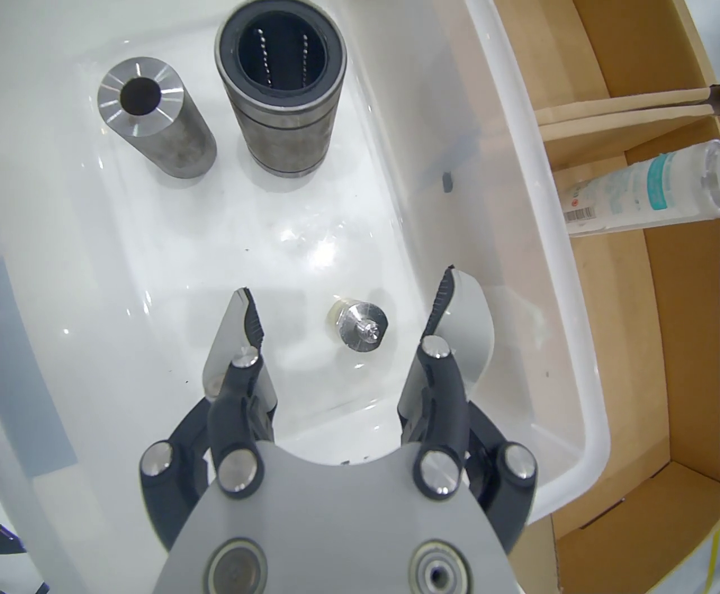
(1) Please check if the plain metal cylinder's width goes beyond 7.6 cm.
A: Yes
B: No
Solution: B
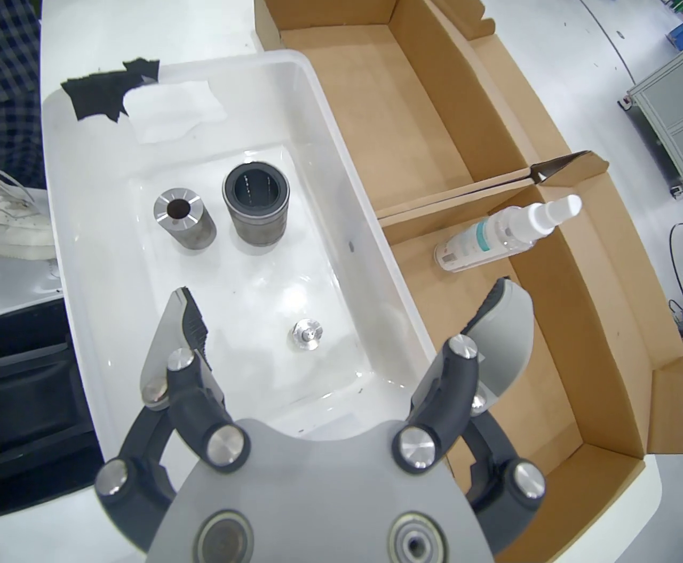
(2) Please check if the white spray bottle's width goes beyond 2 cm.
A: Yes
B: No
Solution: A
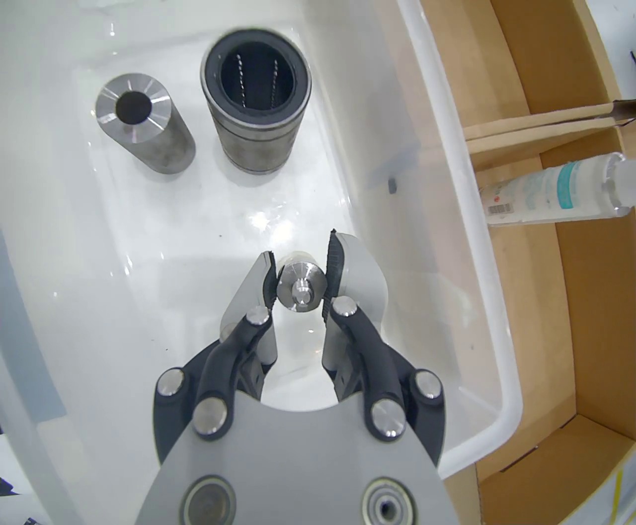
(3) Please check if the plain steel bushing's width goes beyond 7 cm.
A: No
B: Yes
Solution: A
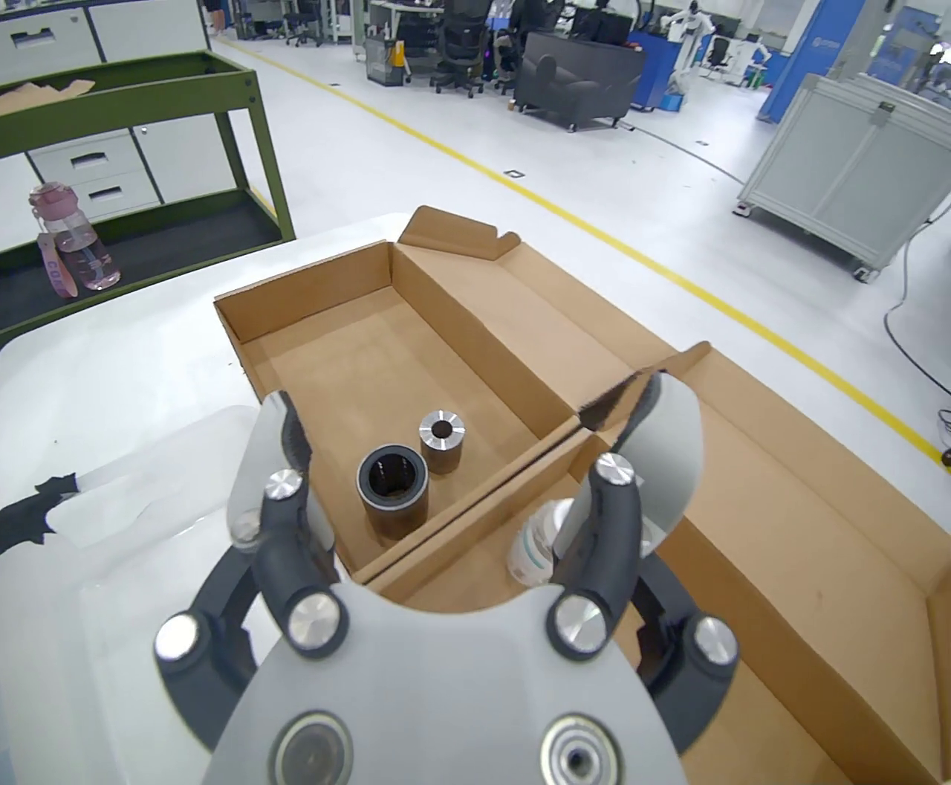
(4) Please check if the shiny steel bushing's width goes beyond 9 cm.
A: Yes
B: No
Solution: B
